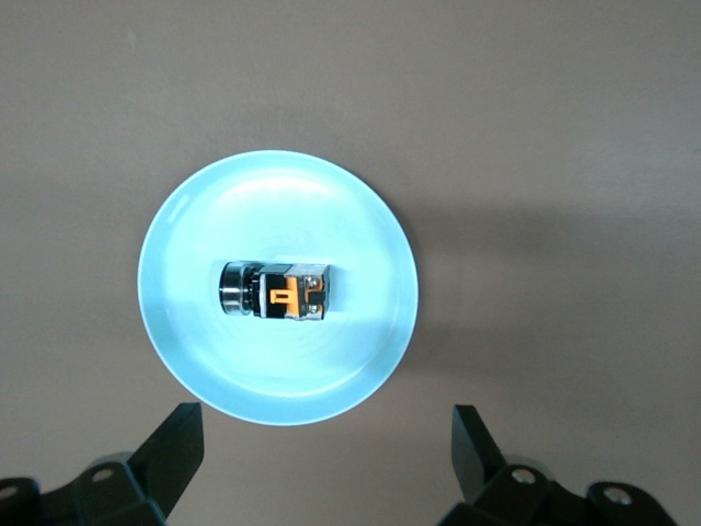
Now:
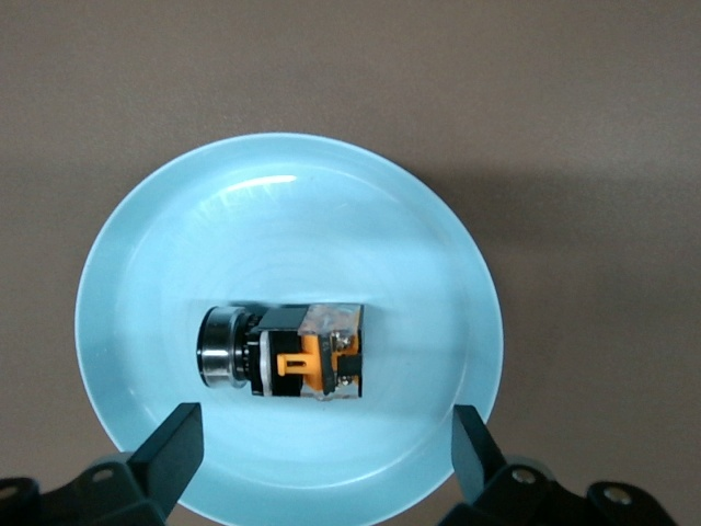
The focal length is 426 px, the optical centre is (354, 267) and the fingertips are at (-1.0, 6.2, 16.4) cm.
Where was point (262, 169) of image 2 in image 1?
[266, 173]
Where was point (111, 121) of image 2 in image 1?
[167, 138]
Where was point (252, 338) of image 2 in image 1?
[255, 278]
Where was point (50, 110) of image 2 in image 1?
[127, 130]
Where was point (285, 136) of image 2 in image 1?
[281, 152]
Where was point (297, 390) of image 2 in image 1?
[282, 314]
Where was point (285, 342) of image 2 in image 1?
[276, 281]
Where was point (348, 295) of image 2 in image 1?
[320, 258]
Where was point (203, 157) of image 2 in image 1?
[227, 164]
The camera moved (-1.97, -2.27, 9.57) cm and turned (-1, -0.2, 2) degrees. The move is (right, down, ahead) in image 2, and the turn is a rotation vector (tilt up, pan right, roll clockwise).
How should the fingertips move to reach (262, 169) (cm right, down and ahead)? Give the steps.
Same point in image 1: (266, 173)
Lens distortion: small
Without the rotation = (266, 173) rotated by (1, 0.2, -2) degrees = (264, 168)
Shift in x = 264 - 262 = 2 px, too small to triangulate
Depth ≈ 17.8 cm
Right of the camera = (x - centre x) * depth / focal length = (262 - 354) * 17.8 / 426 = -3.8 cm
Down from the camera = (y - centre y) * depth / focal length = (169 - 267) * 17.8 / 426 = -4.1 cm
Offset = (right, down, depth) - fingertips = (-3.8, -4.1, 17.8) - (-1.0, 6.2, 16.4) = (-2.8, -10.3, 1.4) cm
Between the fingers? no
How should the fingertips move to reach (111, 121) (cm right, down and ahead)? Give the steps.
Same point in image 1: (167, 138)
Lens distortion: small
Without the rotation = (167, 138) rotated by (1, 0.2, -2) degrees = (163, 137)
Shift in x = 163 - 111 = 52 px
Pixels from centre = 163 - 354 = -191 px
Depth = (focal length * move right - pixels from centre * move ahead) / shift = (426 * (-1.97) - (-191) * 9.57) / 52 = (-839.22 - (-1827.87)) / 52 = 988.65 / 52 = 19.0 cm
Right of the camera ≈ -10.9 cm
Down from the camera ≈ -6.7 cm
Offset = (right, down, depth) - fingertips = (-10.9, -6.7, 19.0) - (-1.0, 6.2, 16.4) = (-9.9, -12.9, 2.6) cm
Between the fingers? no
